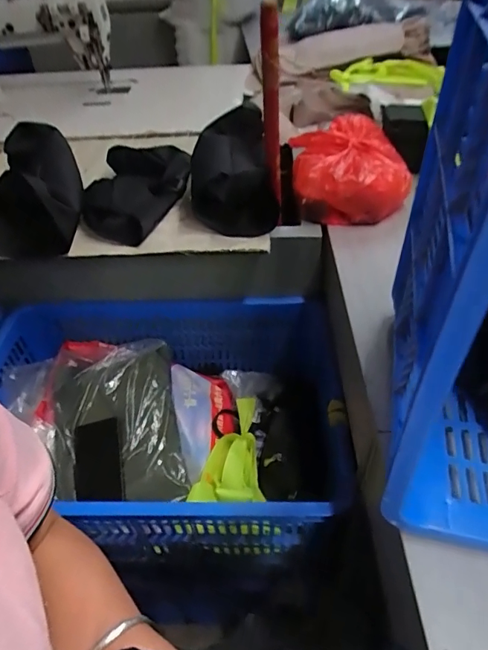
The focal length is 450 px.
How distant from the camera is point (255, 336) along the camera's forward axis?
898 millimetres

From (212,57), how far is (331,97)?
1133 mm

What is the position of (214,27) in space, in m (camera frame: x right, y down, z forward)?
(-0.116, -1.178, 1.794)

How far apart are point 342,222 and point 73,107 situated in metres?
0.83

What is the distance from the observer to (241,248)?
2.389 ft

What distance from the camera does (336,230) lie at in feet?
2.48

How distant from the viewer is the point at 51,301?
805mm

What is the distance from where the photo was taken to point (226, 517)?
1.939 feet

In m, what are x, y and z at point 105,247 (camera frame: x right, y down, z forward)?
(-0.226, -0.127, 0.739)

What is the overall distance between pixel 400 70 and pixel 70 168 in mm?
828

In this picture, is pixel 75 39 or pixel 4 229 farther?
pixel 75 39

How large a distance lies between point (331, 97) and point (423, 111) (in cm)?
20.8

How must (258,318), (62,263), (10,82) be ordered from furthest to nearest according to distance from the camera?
(10,82), (258,318), (62,263)

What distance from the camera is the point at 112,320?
86.6cm

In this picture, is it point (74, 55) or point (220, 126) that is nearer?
point (220, 126)

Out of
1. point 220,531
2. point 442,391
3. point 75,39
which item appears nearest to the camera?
point 442,391

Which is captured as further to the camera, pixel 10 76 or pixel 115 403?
pixel 10 76

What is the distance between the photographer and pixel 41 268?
2.434 feet

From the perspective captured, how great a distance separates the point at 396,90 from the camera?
3.320 ft

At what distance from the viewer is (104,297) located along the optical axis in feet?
2.71

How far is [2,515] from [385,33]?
1477mm

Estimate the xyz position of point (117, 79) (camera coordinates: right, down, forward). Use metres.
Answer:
(-0.364, -0.703, 1.302)

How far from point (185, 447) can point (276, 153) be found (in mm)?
512
